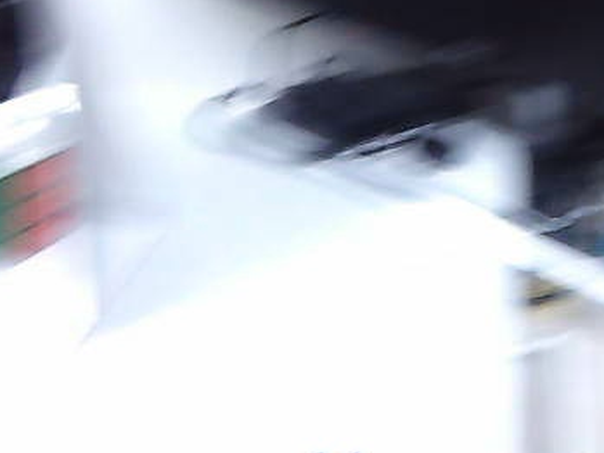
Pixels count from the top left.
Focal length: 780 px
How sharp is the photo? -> Very blurry, with strong motion blur
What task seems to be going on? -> The camera seems to be moving quickly past a white surface, but the task can't be made out.
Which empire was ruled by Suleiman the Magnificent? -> Suleiman the Magnificent ruled the Ottoman Empire.
The spot near column 9, row 192 — depth? -> 18 in
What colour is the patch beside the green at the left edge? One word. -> Red
